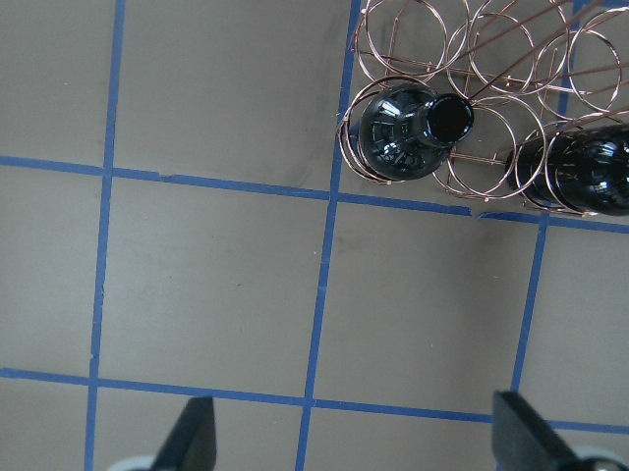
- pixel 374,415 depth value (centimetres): 52.9
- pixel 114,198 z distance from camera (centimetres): 49.1
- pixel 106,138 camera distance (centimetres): 48.3
